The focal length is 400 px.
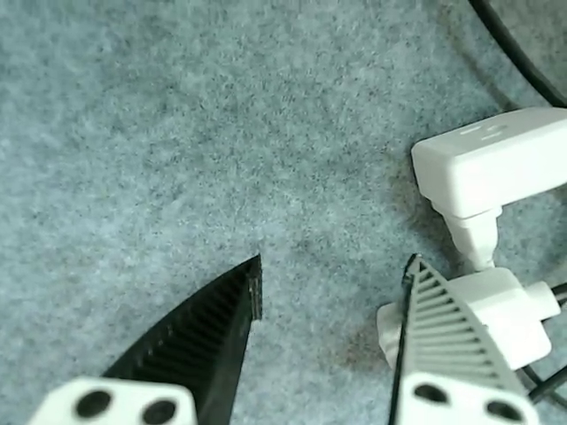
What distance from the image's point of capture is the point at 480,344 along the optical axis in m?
0.090

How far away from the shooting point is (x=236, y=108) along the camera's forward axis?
0.420 ft

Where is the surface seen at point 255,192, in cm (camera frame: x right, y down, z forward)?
(-1.0, -0.7, 13.4)

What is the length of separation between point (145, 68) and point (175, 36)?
0.044 feet

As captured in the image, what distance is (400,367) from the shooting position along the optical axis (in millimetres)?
86

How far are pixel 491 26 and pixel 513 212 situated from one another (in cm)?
6.7

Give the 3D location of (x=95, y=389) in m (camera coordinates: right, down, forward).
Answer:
(-0.035, 0.032, 0.074)

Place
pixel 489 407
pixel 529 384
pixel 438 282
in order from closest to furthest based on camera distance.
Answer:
pixel 489 407, pixel 438 282, pixel 529 384

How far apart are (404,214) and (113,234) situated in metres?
0.099

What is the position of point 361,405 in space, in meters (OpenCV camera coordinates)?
(0.029, 0.073, 0.154)

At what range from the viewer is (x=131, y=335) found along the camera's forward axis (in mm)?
134

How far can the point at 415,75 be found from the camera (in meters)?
0.136

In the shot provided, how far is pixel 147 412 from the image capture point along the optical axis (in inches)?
2.82

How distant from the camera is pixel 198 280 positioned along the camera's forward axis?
0.135 m

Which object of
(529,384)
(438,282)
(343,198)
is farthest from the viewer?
(529,384)

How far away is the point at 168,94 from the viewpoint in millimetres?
124

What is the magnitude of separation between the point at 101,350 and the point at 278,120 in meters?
0.096

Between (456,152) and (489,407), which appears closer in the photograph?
(489,407)

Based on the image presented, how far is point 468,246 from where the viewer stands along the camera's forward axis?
5.31 inches

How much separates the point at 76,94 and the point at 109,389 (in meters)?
0.087

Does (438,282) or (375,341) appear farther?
(375,341)

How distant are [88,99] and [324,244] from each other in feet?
0.289
